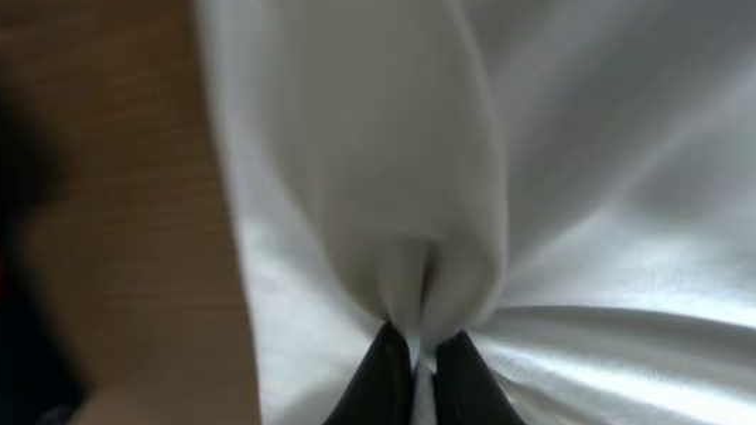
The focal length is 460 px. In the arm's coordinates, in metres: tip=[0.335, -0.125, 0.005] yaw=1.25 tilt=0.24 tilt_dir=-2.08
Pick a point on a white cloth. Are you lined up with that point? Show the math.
White cloth: at (671, 41)
Spot straight below the gripper: (431, 311)
Error right in the picture: about 0.039 m
Error up in the picture: about 0.061 m
Picture right, in the arm's axes = (cos(yaw), sin(yaw)) = (cos(1.25), sin(1.25)) = (0.315, 0.949)
Picture up, in the arm's axes = (-sin(yaw), cos(yaw)) = (-0.949, 0.315)
Move = error right * picture right + error up * picture up = 0.039 * (0.315, 0.949) + 0.061 * (-0.949, 0.315) = (-0.046, 0.056) m
Goal = tip + move = (0.335, -0.125) + (-0.046, 0.056) = (0.289, -0.069) m
Length of the move = sqrt((-0.046)^2 + 0.056^2) = 0.072 m
Lined up (within 0.02 m)? 0.072 >= 0.02, so no
